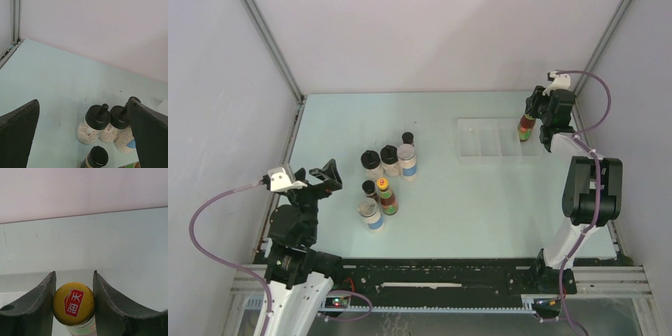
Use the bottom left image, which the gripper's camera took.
### Tell me the gap between the fingertips and the yellow cap at pixel (73, 304).
A. 14.2cm B. 3.6cm C. 28.3cm D. 7.2cm
B. 3.6cm

